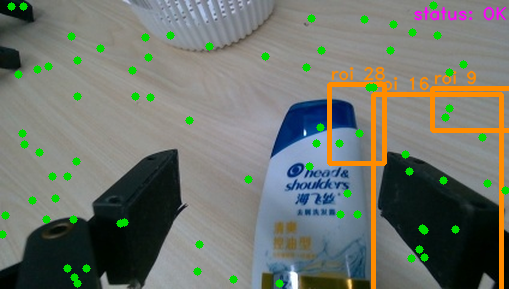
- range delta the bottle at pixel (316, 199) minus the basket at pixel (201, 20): -78 mm.
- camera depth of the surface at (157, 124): 219 mm.
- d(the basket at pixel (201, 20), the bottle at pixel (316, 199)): 166 mm.
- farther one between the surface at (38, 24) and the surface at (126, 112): The surface at (38, 24).
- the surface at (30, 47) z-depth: 306 mm.
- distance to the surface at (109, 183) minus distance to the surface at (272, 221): 63 mm.
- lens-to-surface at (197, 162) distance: 195 mm.
